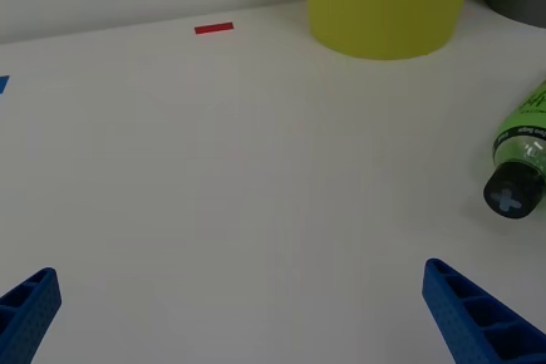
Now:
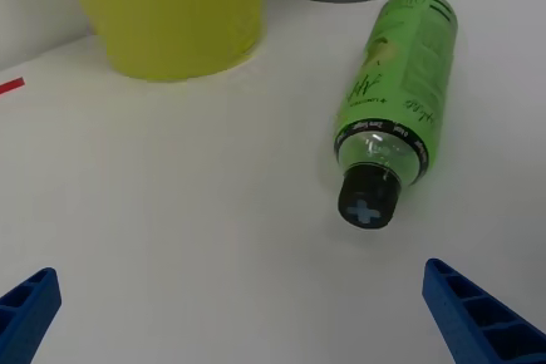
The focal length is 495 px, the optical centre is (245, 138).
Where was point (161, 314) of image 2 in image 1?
[312, 225]
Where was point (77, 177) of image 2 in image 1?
[266, 110]
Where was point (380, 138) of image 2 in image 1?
[541, 147]
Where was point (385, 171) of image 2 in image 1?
[538, 173]
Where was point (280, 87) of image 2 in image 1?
[456, 86]
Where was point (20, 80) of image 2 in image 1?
[230, 25]
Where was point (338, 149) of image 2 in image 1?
[497, 146]
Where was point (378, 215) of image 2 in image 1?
[519, 206]
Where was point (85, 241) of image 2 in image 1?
[264, 158]
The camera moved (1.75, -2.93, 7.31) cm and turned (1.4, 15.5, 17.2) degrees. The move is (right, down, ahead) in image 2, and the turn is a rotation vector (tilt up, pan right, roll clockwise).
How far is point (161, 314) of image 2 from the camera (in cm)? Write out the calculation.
In image 1: (312, 225)
Lens distortion: small
Corrected for the turn = (312, 225) rotated by (-1.4, -15.5, -17.2) degrees = (204, 233)
Disparity in y = 233 - 314 = -81 px
Pixels from centre = 233 - 138 = 95 px
Depth = (focal length × move down - pixels from centre × move ahead) / disparity = (495 × (-2.93) - 95 × 7.31) / (-81) = (-1450.35 - 694.45) / (-81) = -2144.8 / (-81) = 26.5 cm
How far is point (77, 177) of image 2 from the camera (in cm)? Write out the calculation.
In image 1: (266, 110)
Lens distortion: small
Corrected for the turn = (266, 110) rotated by (-1.4, -15.5, -17.2) degrees = (124, 137)
Disparity in x = 124 - 77 = 47 px
Pixels from centre = 124 - 245 = -121 px
Depth = (focal length × move right - pixels from centre × move ahead) / disparity = (495 × 1.75 - (-121) × 7.31) / 47 = (866.25 - (-884.51)) / 47 = 1750.76 / 47 = 37.3 cm
